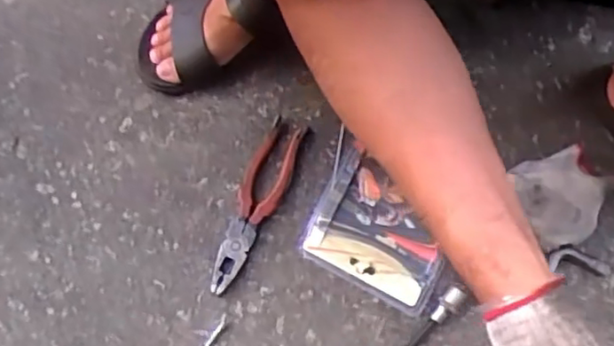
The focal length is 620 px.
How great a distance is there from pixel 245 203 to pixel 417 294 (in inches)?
7.85

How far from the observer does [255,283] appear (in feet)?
2.096

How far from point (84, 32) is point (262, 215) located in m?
0.323

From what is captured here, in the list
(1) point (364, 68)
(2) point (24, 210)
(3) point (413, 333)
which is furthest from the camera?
(2) point (24, 210)

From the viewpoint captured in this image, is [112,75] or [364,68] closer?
[364,68]

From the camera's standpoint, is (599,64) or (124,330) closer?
(124,330)

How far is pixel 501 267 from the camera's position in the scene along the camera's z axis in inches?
13.21

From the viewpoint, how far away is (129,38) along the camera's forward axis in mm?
737

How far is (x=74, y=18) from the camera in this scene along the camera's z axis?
763 mm

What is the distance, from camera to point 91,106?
28.46 inches

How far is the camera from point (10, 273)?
2.195 ft

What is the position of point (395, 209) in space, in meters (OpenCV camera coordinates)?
(0.093, 0.039, 0.660)

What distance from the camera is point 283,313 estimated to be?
0.632 metres

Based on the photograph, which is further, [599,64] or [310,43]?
[599,64]

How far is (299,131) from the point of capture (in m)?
0.691

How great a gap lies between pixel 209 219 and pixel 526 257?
1.301ft

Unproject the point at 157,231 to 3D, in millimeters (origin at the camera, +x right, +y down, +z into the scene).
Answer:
(-159, 62, 664)

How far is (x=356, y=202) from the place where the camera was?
65.7cm

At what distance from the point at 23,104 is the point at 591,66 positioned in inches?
25.79

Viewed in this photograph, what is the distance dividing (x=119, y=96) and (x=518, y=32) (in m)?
0.465

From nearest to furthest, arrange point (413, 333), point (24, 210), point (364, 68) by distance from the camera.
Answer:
1. point (364, 68)
2. point (413, 333)
3. point (24, 210)

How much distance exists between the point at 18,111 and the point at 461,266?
22.95 inches

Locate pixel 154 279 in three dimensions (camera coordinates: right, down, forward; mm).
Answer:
(-158, 111, 648)
